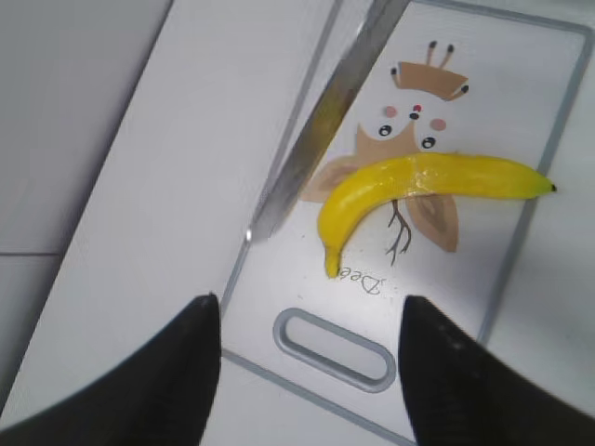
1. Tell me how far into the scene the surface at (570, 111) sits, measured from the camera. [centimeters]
around 36.7cm
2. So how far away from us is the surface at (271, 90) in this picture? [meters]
around 0.444m
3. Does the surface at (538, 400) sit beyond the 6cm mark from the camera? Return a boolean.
true
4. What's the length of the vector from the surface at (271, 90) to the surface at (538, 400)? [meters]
around 0.404m
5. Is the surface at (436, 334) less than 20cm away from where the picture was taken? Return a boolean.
true
